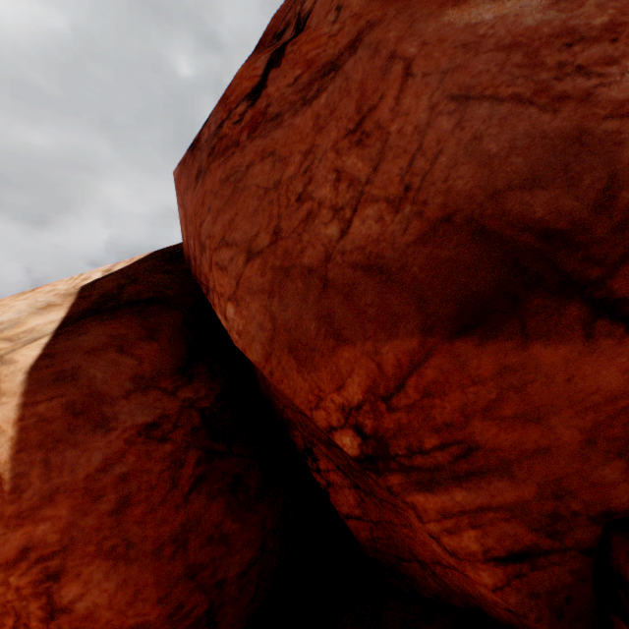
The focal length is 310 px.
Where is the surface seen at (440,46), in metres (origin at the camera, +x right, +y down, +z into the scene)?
(1.53, -3.25, 3.81)

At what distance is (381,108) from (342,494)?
6885 mm

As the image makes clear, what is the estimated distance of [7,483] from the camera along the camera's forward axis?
495cm

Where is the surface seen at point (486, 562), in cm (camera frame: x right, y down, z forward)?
(213, 308, 390)

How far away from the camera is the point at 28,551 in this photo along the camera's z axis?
4750mm

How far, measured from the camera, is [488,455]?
3596mm

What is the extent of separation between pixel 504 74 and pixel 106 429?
735 cm

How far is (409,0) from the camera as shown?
4.38 m

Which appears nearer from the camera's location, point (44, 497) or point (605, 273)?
point (605, 273)

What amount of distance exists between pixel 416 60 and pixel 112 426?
7.09 meters

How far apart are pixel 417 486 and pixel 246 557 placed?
429cm

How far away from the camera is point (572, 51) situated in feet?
9.94

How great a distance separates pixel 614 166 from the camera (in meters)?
2.67

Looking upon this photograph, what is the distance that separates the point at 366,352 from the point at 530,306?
6.02ft

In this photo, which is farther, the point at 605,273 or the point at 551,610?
the point at 551,610

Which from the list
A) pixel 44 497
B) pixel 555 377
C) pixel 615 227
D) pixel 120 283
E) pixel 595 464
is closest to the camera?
pixel 615 227

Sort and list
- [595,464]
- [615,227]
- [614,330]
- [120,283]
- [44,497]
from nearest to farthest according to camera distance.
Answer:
1. [615,227]
2. [614,330]
3. [595,464]
4. [44,497]
5. [120,283]

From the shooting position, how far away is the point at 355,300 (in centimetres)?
416

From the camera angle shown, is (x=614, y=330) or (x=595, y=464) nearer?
(x=614, y=330)

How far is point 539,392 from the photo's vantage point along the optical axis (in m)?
3.20

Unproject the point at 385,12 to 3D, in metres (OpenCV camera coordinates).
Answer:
(1.03, -4.37, 4.54)

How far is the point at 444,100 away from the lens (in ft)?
11.9

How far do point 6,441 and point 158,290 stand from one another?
11.8 ft
